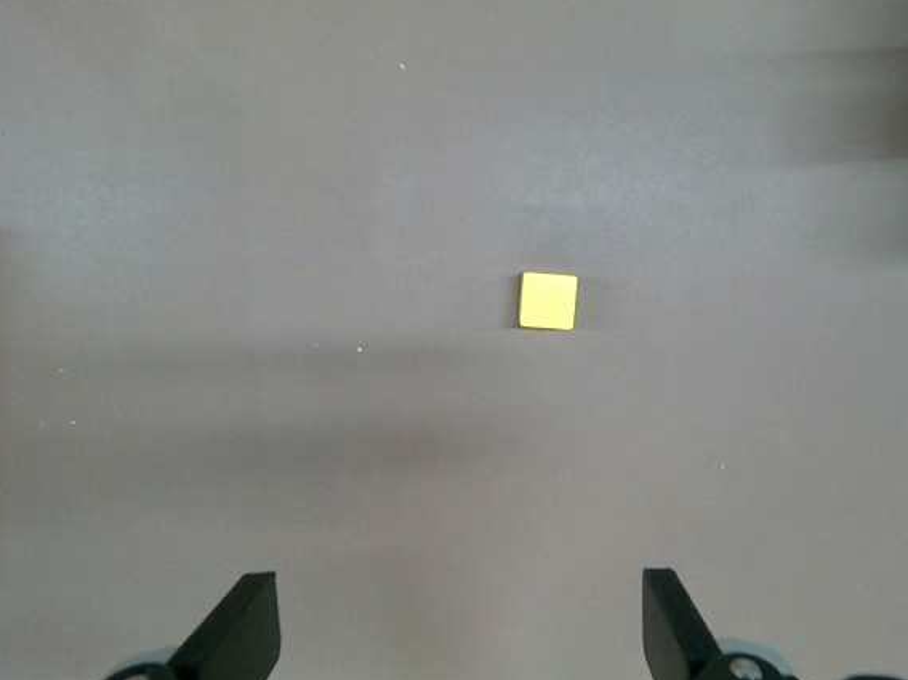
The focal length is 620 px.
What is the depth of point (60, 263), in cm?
61.5
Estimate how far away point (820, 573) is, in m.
0.660
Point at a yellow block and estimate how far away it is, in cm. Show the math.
Pixel: (546, 298)
Edge pixels: (520, 299), (575, 303)
Apparent size = √((575 − 520)² + (303 − 299)²) = 55 px
Physical size ≈ 5.0 cm
Depth = focal length × physical size / apparent size = 620 × 5.0 / 55 = 56.4 cm
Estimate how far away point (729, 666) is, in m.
0.106
